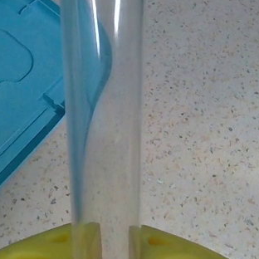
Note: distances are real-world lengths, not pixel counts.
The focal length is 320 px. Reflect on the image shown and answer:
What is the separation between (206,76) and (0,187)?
0.20m

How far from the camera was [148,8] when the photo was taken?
1.027 feet

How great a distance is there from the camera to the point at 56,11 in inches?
10.65

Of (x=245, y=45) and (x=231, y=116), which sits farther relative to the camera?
(x=245, y=45)

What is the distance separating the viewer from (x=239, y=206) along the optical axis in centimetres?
25.8

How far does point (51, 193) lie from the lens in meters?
0.23

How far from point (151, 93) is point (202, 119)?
0.05 metres

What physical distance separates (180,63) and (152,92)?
0.144 feet

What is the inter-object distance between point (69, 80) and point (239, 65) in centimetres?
16.6

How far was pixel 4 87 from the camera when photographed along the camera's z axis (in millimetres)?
239

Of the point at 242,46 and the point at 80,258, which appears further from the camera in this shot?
the point at 242,46

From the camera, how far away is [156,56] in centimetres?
29.4

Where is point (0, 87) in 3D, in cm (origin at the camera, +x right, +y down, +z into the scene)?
(-9.8, -3.2, 23.7)

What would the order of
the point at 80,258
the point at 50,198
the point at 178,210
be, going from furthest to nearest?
the point at 178,210
the point at 50,198
the point at 80,258

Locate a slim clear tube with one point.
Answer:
[103,91]

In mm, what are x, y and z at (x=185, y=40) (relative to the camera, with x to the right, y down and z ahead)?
(53, -84, 309)

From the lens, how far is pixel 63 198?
226mm

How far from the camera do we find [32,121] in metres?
0.23
